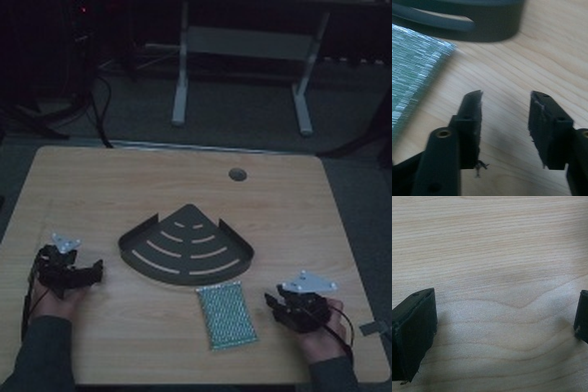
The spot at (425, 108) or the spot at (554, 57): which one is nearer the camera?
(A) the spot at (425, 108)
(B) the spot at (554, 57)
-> (A)
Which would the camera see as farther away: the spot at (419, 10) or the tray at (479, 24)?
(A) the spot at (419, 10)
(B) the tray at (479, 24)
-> (A)
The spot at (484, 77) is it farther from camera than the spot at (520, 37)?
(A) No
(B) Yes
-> (A)
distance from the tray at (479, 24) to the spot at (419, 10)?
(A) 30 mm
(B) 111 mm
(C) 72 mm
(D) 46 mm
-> (C)
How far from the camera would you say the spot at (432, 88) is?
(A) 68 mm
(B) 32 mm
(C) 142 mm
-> (C)
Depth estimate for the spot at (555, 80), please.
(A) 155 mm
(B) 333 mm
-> (A)
